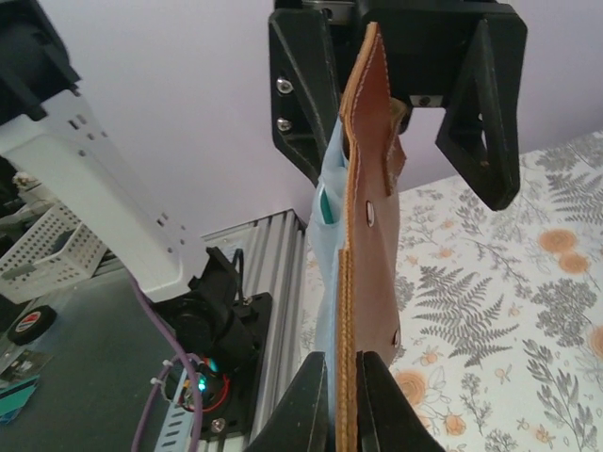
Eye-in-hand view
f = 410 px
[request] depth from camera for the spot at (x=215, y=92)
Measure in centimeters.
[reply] 63.3cm
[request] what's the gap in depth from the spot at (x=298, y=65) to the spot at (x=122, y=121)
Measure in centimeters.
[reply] 52.8cm
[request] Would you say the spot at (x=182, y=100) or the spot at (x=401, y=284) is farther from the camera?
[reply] the spot at (x=182, y=100)
